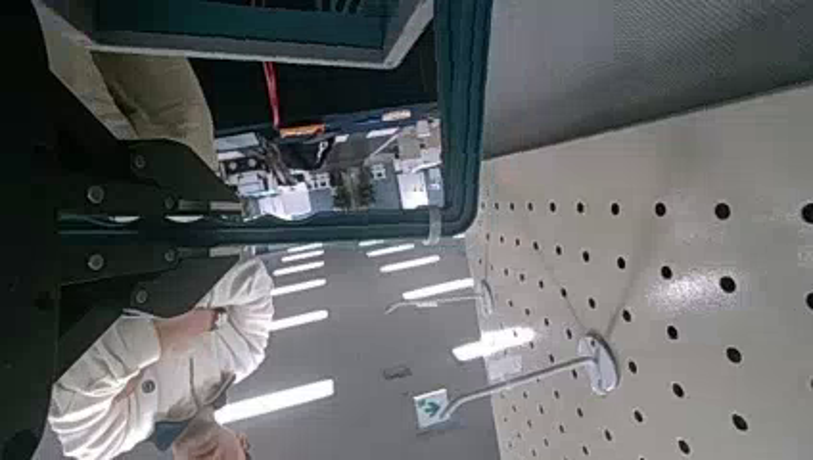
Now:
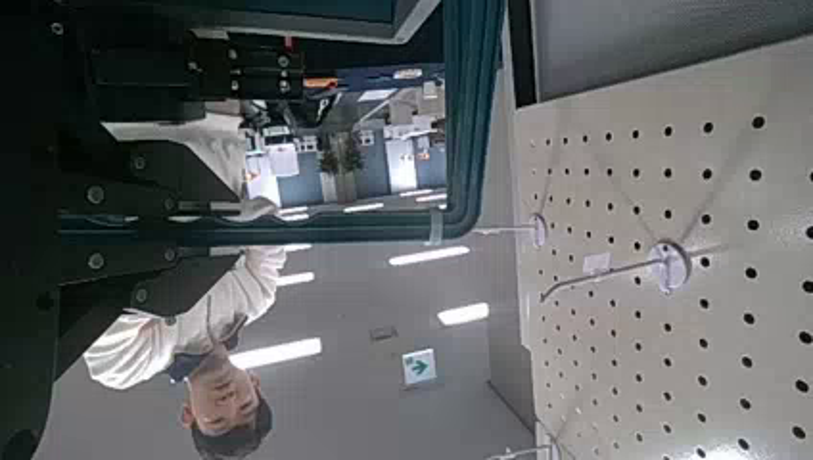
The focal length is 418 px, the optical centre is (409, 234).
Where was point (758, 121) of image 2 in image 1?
[660, 208]
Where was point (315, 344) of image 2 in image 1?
[328, 385]
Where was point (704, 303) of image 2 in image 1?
[638, 416]
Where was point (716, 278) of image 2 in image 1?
[644, 389]
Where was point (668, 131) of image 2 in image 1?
[580, 207]
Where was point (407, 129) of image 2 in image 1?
[416, 162]
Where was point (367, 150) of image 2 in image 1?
[379, 184]
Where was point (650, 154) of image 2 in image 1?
[568, 231]
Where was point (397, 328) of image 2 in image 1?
[411, 366]
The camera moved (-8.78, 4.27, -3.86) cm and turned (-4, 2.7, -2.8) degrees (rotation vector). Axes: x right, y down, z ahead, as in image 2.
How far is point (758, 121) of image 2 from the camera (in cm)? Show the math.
Match in image 1: (660, 208)
Lens distortion: small
With the camera's turn undone = (660, 208) rotated by (4, -2.7, 2.8) degrees = (637, 191)
Shift in x = 637 - 758 = -121 px
Pixels from centre = 637 - 409 = 228 px
Depth = (focal length * move right - pixels from centre * move ahead) / shift = (418 * (-8.78) - 228 * (-3.86)) / (-121) = (-3670.04 - (-880.08)) / (-121) = -2789.96 / (-121) = 23.1 cm
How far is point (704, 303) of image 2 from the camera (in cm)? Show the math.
Match in image 1: (638, 416)
Lens distortion: small
With the camera's turn undone = (638, 416) rotated by (4, -2.7, 2.8) degrees = (599, 388)
Shift in x = 599 - 704 = -105 px
Pixels from centre = 599 - 409 = 190 px
Depth = (focal length * move right - pixels from centre * move ahead) / shift = (418 * (-8.78) - 190 * (-3.86)) / (-105) = (-3670.04 - (-733.4)) / (-105) = -2936.64 / (-105) = 28.0 cm
